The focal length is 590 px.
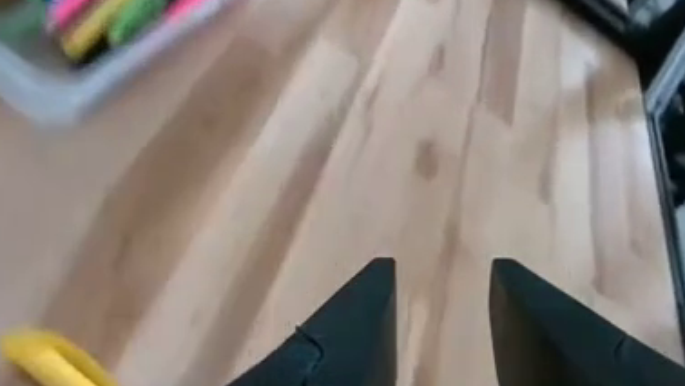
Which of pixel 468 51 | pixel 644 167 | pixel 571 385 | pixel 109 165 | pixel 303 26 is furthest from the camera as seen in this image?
pixel 644 167

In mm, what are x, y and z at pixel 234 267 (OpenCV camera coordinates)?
(-51, 36, 289)

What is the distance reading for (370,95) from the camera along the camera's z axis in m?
0.416

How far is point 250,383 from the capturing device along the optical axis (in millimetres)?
65

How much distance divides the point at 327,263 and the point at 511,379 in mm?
230

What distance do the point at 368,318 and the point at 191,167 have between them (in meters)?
0.245

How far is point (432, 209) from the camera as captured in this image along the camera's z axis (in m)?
0.381

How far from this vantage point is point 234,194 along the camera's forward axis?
1.026 ft

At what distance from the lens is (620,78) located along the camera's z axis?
0.672 meters

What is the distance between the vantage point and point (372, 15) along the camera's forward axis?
18.70 inches

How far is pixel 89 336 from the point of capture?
24.2 cm

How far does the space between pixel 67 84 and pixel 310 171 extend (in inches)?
5.26

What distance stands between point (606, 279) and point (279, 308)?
0.273 m

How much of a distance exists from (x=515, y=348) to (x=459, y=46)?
46.5cm

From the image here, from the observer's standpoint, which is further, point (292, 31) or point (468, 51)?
point (468, 51)

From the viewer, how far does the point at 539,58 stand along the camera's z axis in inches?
23.07

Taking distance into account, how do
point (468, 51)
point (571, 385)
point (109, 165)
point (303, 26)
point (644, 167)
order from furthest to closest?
point (644, 167) > point (468, 51) > point (303, 26) > point (109, 165) > point (571, 385)

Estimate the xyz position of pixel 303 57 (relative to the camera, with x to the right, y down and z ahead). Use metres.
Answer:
(-0.025, -0.092, 0.403)

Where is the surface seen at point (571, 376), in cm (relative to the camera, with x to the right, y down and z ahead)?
(2.7, 2.1, 6.6)

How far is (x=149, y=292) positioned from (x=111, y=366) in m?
0.036

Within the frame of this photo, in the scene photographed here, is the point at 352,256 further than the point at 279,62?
No

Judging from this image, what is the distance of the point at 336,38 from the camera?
1.417ft

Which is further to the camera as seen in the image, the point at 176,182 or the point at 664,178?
the point at 664,178
